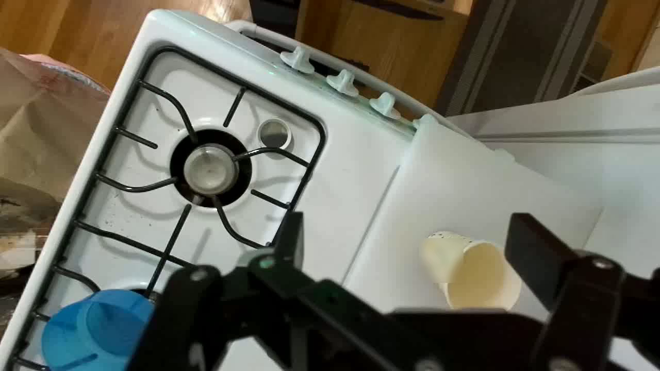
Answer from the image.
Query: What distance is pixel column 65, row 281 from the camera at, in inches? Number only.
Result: 18.2
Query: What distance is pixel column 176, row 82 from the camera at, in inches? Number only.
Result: 18.2
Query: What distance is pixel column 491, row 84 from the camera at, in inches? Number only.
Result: 56.2
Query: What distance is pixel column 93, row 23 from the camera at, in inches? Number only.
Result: 54.8
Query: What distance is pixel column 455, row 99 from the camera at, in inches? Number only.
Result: 55.6
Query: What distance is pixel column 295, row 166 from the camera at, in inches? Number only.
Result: 19.4
